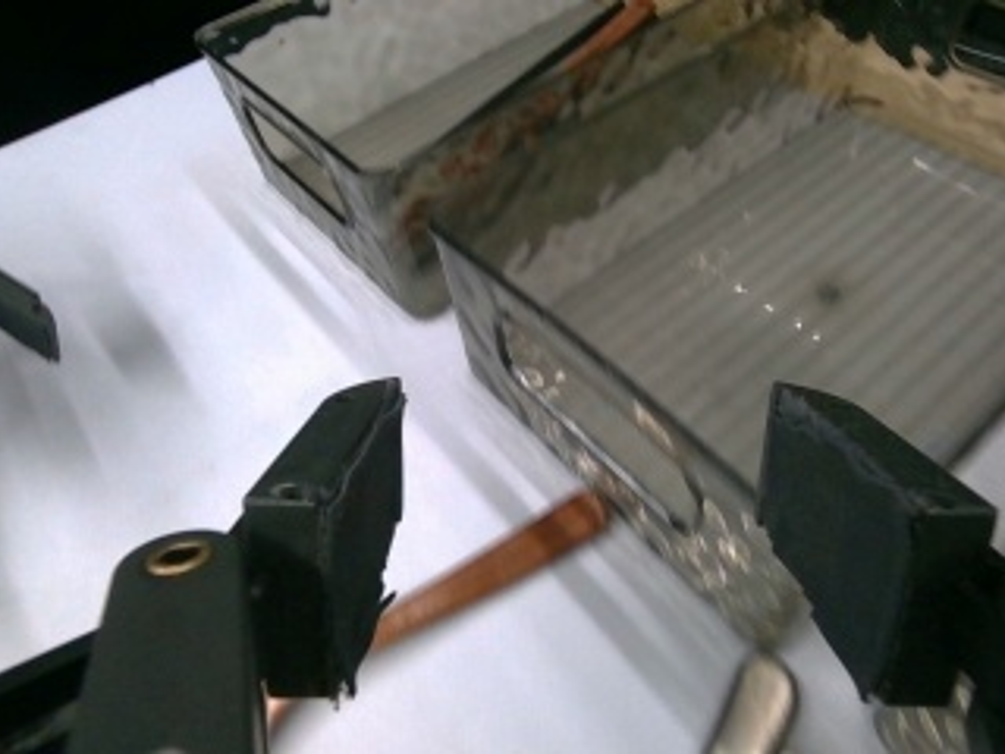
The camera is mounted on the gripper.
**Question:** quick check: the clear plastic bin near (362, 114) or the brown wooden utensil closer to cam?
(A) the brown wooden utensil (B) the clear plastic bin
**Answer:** A

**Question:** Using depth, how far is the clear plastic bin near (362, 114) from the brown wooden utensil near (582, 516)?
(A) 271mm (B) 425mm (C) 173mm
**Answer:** A

